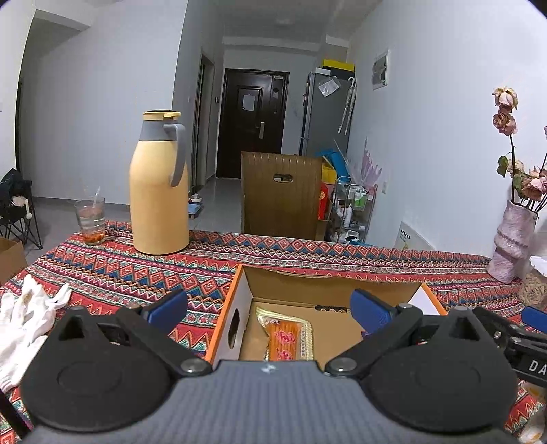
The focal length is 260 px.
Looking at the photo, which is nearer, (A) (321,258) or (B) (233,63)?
(A) (321,258)

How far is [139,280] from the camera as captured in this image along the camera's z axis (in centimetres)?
43.0

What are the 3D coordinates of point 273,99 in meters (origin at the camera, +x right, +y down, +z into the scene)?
(0.073, -2.358, 4.255)

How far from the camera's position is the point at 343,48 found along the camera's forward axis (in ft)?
9.51

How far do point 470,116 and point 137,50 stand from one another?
3.00m

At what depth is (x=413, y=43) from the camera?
1228mm

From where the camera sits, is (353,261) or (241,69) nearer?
(353,261)

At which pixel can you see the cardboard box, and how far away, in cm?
(328, 290), 40.7 cm

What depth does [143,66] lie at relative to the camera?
2.09 metres

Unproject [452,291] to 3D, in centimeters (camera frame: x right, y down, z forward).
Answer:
(43.6, 15.1, 48.2)

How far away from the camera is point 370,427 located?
37mm

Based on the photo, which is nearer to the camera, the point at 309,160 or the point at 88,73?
the point at 309,160

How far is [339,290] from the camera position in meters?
0.41

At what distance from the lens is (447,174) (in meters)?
1.05

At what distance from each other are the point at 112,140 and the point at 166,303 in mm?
3048

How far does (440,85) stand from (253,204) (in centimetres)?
124.2

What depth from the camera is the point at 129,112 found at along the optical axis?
7.495 feet

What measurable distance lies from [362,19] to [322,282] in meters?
3.24
